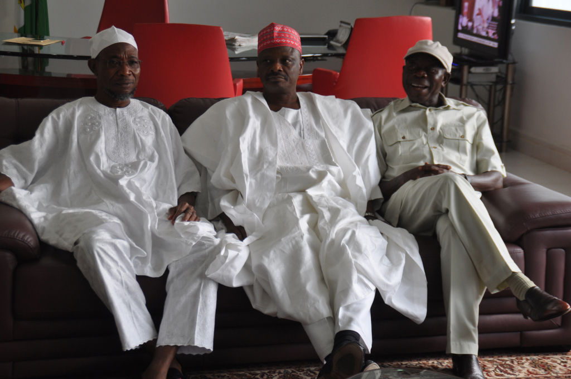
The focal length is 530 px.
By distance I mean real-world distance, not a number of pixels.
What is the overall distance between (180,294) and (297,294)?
0.39 m

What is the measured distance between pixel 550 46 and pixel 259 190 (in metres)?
3.61

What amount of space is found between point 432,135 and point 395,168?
238mm

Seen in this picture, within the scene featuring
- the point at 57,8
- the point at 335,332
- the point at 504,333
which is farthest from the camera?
the point at 57,8

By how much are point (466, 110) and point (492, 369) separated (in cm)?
119

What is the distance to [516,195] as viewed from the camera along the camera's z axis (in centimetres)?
215

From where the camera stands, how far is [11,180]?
6.78 ft

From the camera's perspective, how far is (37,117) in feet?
7.57

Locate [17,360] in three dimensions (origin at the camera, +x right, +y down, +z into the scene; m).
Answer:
(-0.90, 0.58, 1.80)

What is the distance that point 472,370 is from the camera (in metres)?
1.84

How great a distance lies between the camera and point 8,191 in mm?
1999

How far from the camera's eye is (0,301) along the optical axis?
1.74 m

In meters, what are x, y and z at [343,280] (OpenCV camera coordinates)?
(0.19, 0.31, 1.80)

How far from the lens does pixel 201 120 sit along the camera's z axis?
2.34 meters

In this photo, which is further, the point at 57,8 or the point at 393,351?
the point at 57,8

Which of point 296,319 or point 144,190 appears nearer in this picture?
point 296,319

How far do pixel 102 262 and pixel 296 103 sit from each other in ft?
3.76

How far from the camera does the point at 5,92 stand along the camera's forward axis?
3.65 metres

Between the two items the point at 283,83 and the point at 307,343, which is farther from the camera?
the point at 283,83

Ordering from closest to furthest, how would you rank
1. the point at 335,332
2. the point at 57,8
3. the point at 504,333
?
the point at 335,332 → the point at 504,333 → the point at 57,8

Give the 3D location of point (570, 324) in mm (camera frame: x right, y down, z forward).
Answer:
(1096, 518, 2059)

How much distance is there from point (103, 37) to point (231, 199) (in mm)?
866

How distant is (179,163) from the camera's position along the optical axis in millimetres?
2293
